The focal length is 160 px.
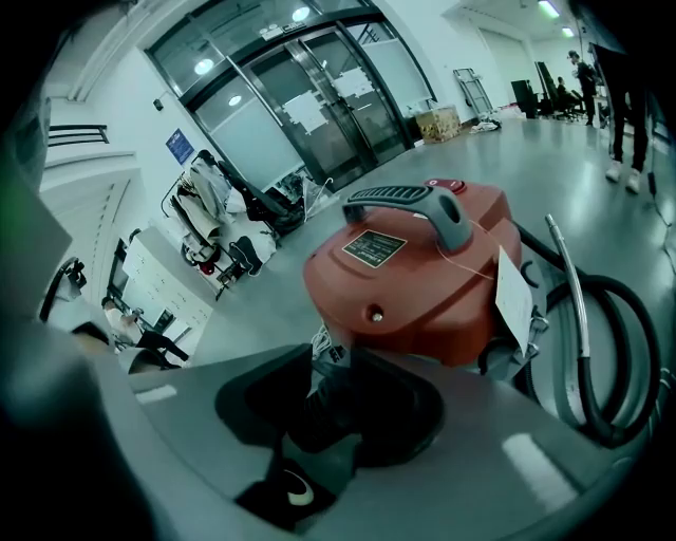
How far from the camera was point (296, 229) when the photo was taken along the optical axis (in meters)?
2.194

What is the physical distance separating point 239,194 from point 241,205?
0.488 feet

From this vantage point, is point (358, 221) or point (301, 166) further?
point (301, 166)

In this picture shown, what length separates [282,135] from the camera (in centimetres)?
193.0

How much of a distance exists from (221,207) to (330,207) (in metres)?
1.366

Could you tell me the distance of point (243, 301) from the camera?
1.560 meters

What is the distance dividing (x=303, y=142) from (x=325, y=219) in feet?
4.454

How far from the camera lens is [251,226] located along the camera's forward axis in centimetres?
193.8

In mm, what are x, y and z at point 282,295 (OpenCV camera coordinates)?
(-413, 235, 1241)

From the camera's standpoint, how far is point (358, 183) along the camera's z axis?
88.10 inches

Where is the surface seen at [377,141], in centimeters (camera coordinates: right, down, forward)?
(71.1, -202.8, 214.6)

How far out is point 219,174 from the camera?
1.585 metres

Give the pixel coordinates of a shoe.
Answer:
[300, 489]

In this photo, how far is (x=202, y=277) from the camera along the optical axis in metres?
2.056

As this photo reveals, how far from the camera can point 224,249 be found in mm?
1943

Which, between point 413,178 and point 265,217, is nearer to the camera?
point 413,178

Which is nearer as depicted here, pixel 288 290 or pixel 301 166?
pixel 288 290

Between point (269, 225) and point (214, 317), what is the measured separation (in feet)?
4.741
